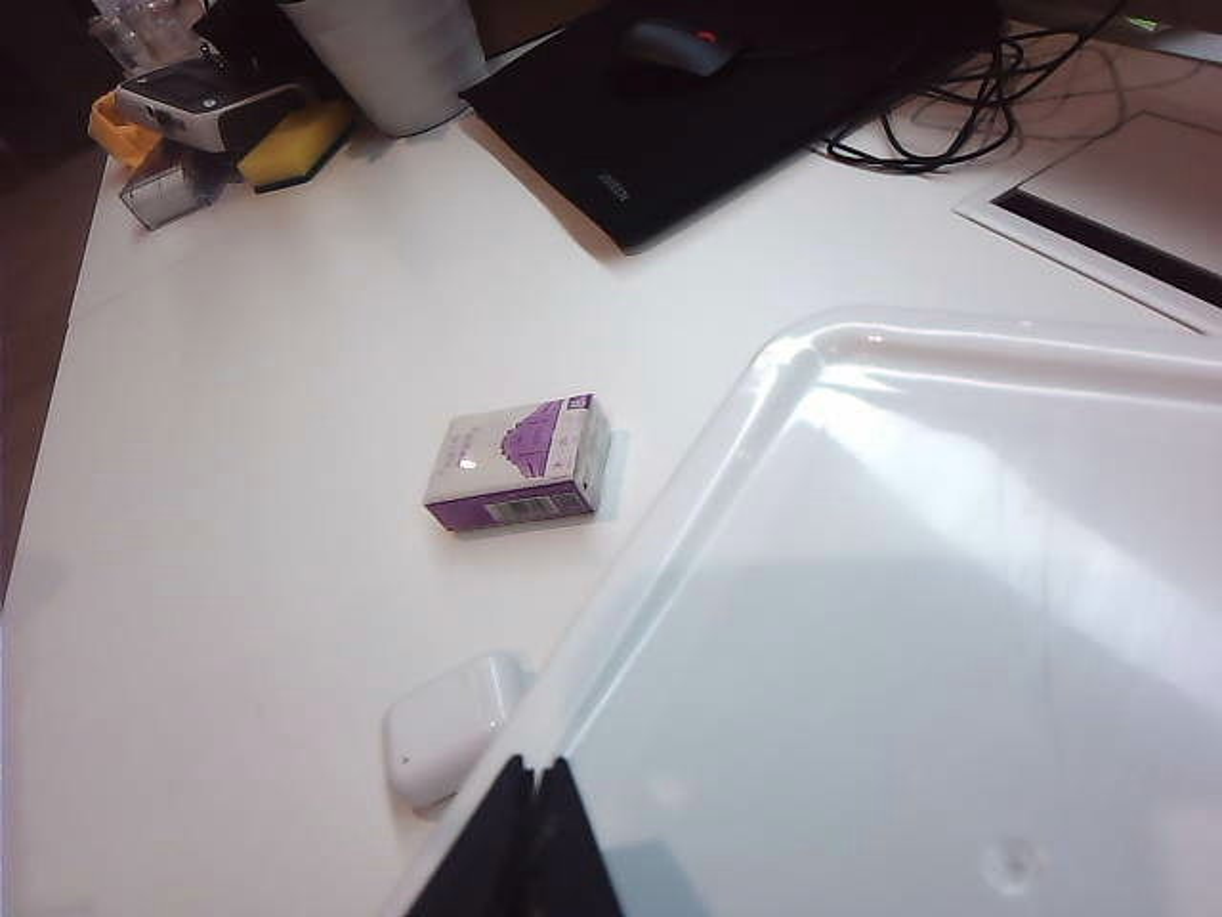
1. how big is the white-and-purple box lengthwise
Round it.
3 inches
